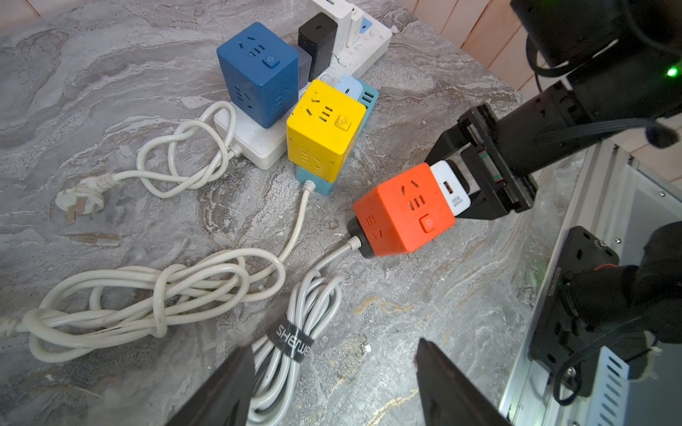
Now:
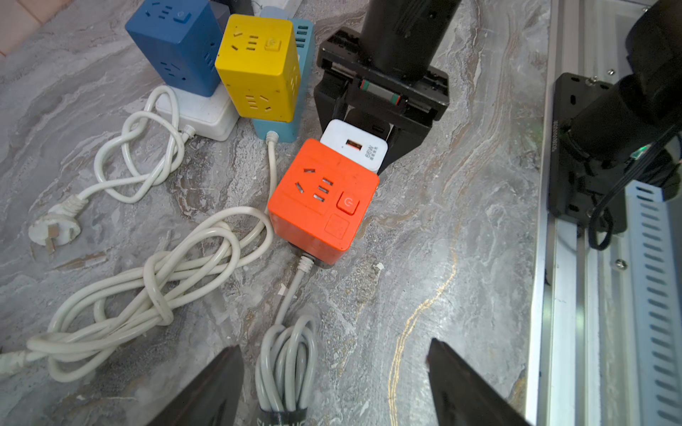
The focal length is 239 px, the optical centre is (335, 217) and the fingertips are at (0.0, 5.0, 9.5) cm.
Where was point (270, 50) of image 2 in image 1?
[340, 128]
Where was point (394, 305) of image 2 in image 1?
[369, 392]
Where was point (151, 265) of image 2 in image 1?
[165, 277]
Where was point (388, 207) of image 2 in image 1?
[391, 293]
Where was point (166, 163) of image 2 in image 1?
[206, 174]
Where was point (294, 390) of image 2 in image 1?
out of view
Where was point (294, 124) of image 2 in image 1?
[333, 183]
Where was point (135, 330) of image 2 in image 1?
[127, 336]
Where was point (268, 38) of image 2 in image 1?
[340, 116]
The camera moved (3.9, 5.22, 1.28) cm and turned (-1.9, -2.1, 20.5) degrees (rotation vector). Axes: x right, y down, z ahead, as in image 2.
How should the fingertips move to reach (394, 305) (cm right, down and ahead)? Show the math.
Match in image 1: (369, 392)
Lens distortion: small, but non-square pixels can throw off triangulation
Depth by eye ≈ 22.3 cm
Right of the camera ≈ 5.6 cm
Down from the camera ≈ 7.7 cm
Offset = (right, down, depth) - fingertips = (5.6, 7.7, 22.3) - (0.0, 5.0, 9.5) = (5.6, 2.7, 12.8) cm
If I closed now, would that point be between the fingertips? no
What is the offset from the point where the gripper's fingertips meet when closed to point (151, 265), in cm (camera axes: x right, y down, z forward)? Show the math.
Match in image 1: (165, 277)
Lens distortion: small
With the camera's turn undone = (165, 277) rotated by (1.9, 2.1, -20.5) degrees = (209, 320)
Disparity in x = 209 - 151 = 58 px
Pixels from centre = 209 - 335 = -126 px
Depth = (focal length * move right - pixels from centre * move ahead) / disparity = (239 * 3.9 - (-126) * 1.28) / 58 = (932.1 - (-161.28)) / 58 = 1093.38 / 58 = 18.9 cm
Right of the camera ≈ -14.6 cm
Down from the camera ≈ 3.5 cm
Offset = (right, down, depth) - fingertips = (-14.6, 3.5, 18.9) - (0.0, 5.0, 9.5) = (-14.6, -1.5, 9.4) cm
If I closed now, would that point be between the fingertips? no
